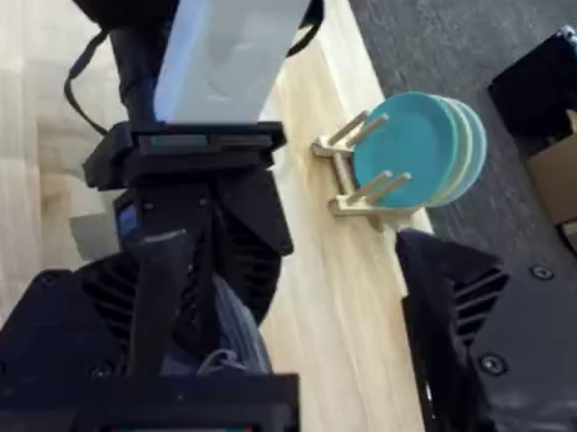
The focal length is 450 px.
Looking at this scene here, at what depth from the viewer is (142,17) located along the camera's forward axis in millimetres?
240

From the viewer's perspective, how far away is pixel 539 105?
286.5 cm

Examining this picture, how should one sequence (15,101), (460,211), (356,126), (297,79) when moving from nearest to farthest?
(15,101)
(356,126)
(297,79)
(460,211)

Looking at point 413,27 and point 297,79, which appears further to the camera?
point 413,27

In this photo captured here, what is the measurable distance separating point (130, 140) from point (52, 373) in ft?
0.415

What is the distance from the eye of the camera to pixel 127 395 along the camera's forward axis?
99mm

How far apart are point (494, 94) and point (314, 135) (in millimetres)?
3074

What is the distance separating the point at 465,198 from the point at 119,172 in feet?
7.701

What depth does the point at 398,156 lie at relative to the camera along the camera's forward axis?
44.2cm

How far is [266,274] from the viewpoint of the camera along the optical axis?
260mm

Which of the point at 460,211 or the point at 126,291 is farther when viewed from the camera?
the point at 460,211

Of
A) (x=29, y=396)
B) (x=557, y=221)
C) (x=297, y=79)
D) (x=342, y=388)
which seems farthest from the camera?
(x=557, y=221)

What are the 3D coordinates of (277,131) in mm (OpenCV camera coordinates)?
(-6, -50, 263)

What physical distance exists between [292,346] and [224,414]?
27.6 centimetres

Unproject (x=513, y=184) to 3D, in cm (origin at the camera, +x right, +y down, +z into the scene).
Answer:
(136.2, -19.2, 272.4)

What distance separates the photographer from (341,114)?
53.1cm

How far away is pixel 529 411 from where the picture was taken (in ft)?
0.327

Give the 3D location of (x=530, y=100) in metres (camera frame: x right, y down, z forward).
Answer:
(1.572, -0.752, 2.909)

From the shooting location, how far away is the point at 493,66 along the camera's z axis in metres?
3.404

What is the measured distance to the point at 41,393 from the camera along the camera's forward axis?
0.334 ft

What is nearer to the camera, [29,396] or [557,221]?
[29,396]

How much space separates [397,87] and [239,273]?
7.916 ft

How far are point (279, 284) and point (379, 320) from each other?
0.111 m
